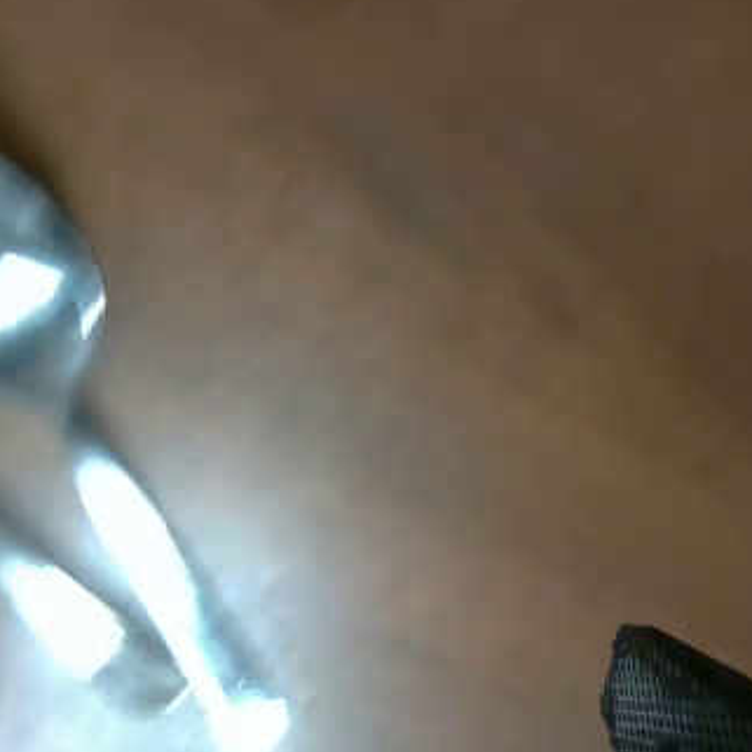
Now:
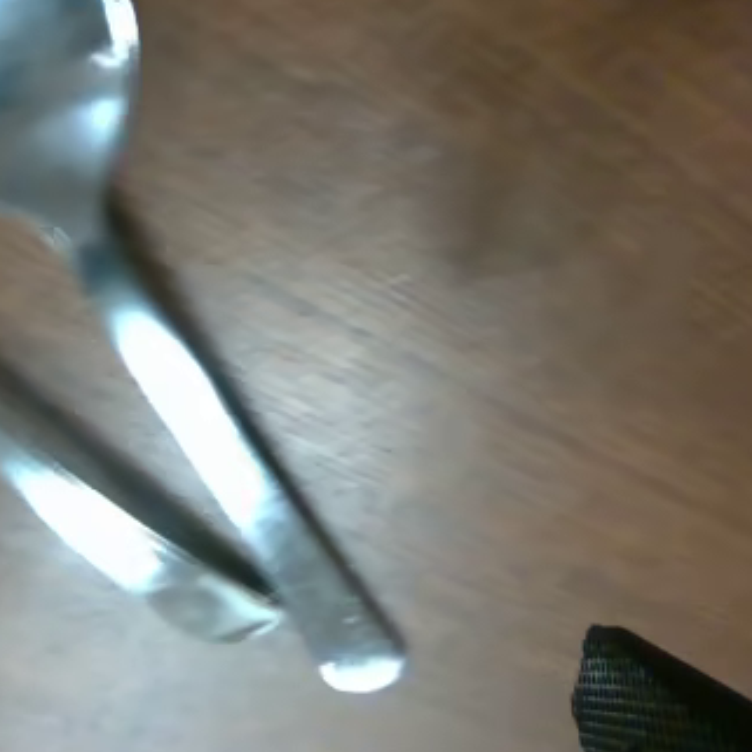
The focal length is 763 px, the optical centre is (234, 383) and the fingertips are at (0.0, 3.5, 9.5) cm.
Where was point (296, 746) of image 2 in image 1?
out of view
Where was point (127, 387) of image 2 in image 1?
[86, 512]
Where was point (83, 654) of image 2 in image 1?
[37, 740]
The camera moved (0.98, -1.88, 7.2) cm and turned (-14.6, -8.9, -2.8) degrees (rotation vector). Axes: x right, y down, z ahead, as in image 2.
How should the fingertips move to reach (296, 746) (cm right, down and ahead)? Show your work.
Match in image 1: out of view, so can't triangulate
Depth ≈ 19.1 cm
Right of the camera = (x - centre x) × depth / focal length = (296 - 234) × 19.1 / 763 = 1.6 cm
Down from the camera = (y - centre y) × depth / focal length = (746 - 383) × 19.1 / 763 = 9.1 cm
From the fingertips = (right, down, depth) - fingertips = (1.6, 9.1, 19.1) - (0.0, 3.5, 9.5) = (1.6, 5.6, 9.6) cm
Between the fingers? no
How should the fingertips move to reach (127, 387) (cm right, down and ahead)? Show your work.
Match in image 1: (86, 512)
Lens distortion: small
Corrected for the turn = (86, 512) rotated by (14.6, 8.9, 2.8) degrees = (206, 311)
Shift in x = 206 - 127 = 79 px
Pixels from centre = 206 - 234 = -28 px
Depth = (focal length × move right - pixels from centre × move ahead) / shift = (763 × 0.98 - (-28) × 7.2) / 79 = (747.74 - (-201.6)) / 79 = 949.34 / 79 = 12.0 cm
Right of the camera = (x - centre x) × depth / focal length = (127 - 234) × 12.0 / 763 = -1.7 cm
Down from the camera = (y - centre y) × depth / focal length = (387 - 383) × 12.0 / 763 = 0.1 cm
From the fingertips = (right, down, depth) - fingertips = (-1.7, 0.1, 12.0) - (0.0, 3.5, 9.5) = (-1.7, -3.4, 2.5) cm
Between the fingers? no
